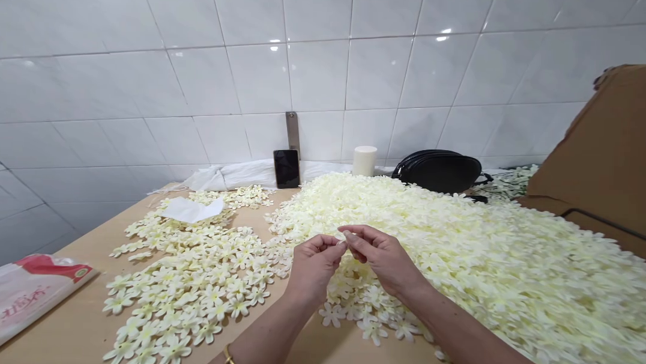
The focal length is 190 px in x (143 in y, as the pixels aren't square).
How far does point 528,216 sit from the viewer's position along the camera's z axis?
0.441 m

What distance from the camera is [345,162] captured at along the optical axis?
64.5 centimetres

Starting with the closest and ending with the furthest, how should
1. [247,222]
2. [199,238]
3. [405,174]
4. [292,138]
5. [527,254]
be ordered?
[527,254]
[199,238]
[247,222]
[405,174]
[292,138]

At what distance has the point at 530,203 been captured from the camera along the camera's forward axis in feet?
1.616

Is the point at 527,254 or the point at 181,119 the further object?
the point at 181,119

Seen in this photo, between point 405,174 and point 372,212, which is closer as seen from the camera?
point 372,212

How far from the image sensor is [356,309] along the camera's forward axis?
27.1 cm

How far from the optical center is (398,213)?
0.359 metres

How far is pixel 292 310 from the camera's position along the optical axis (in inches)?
7.63

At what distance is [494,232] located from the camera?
327 millimetres

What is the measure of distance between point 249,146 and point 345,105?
333 millimetres

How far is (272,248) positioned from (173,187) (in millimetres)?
474

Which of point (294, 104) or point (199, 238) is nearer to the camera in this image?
point (199, 238)

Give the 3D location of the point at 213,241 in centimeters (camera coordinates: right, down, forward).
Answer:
(-21.8, 15.6, 35.4)

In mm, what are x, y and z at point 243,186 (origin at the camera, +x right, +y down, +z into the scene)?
(-255, 17, 584)

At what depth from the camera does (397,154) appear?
0.645 meters

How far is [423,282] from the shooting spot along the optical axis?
217 mm

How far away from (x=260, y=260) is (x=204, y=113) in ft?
1.801

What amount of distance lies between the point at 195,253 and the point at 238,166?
36.4 cm

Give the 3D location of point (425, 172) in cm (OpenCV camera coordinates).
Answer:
(26.9, -3.4, 52.9)

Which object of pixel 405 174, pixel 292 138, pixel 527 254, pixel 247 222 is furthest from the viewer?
pixel 292 138

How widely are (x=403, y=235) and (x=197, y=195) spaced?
534 mm

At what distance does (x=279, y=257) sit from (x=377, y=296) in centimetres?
17.5
